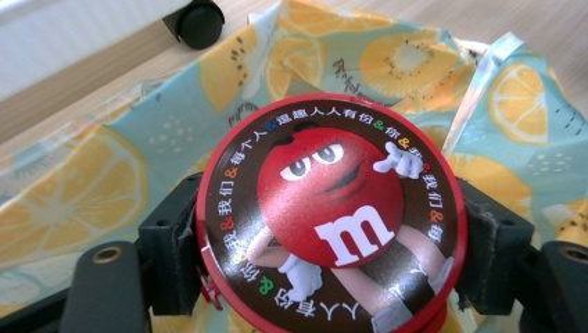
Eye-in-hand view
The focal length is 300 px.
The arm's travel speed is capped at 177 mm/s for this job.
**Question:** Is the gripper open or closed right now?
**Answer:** The gripper is partly open, with its jaws on either side of the round container.

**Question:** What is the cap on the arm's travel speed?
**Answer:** 177 mm/s

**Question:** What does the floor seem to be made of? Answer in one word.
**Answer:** Wood

**Question:** Please report the distance between the lens and the spot at [383, 61].
**Answer:** 126 millimeters

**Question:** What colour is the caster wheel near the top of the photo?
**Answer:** Black

**Question:** Depth to the round red candy tin located at [326, 215], please.
**Answer:** 67 millimeters

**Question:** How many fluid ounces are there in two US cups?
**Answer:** There are 16 US fluid ounces in two US cups.

**Question:** Let me know whether the spot at [33, 97] is farther from the camera than 120 millimeters. Reply YES or NO.
**Answer:** YES

**Question:** Which is closer: the spot at [99, 22], the spot at [511, 303]?
**Answer:** The spot at [511, 303]

